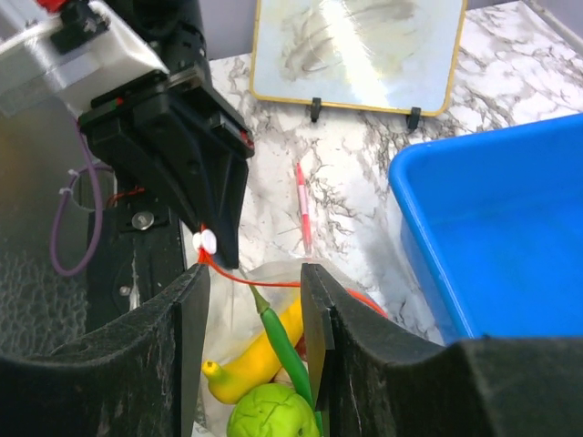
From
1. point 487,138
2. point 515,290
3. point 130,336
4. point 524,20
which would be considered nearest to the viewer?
point 130,336

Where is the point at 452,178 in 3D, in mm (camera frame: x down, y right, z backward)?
(-45, 183, -459)

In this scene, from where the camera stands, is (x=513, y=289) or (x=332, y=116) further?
(x=332, y=116)

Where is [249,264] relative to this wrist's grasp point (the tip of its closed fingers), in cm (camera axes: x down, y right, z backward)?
(3.8, -4.0, -34.7)

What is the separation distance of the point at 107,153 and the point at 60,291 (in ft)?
1.128

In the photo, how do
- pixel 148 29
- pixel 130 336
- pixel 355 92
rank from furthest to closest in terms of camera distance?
pixel 355 92
pixel 148 29
pixel 130 336

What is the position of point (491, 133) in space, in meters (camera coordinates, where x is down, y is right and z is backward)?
(-0.091, 0.213, -0.429)

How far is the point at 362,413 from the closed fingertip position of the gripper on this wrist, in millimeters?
87

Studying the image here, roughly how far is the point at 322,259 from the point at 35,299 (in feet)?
1.189

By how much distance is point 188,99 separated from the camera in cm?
22.9

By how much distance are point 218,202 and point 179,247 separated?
27.4 cm

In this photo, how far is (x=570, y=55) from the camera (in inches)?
27.19

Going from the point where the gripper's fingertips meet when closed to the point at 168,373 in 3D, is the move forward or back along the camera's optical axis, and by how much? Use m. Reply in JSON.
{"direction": "back", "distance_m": 0.057}

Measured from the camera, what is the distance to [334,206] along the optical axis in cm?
53.8

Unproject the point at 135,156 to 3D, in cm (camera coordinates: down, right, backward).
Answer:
(-3.6, -9.0, -22.4)

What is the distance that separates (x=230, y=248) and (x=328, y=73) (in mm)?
423

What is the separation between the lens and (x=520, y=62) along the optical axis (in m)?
0.685

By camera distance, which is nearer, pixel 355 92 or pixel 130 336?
pixel 130 336

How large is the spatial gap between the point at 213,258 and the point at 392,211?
333mm

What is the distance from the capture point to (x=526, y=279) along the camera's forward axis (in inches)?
18.50

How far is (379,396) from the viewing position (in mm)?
56

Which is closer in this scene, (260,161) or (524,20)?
(260,161)

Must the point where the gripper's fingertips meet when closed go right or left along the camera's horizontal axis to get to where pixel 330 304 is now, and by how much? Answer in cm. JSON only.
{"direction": "right", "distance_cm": 2.3}

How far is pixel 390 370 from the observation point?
0.049 m

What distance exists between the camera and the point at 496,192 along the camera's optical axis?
0.500 metres

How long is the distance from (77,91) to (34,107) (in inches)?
23.14

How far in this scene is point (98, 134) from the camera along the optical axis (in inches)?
8.44
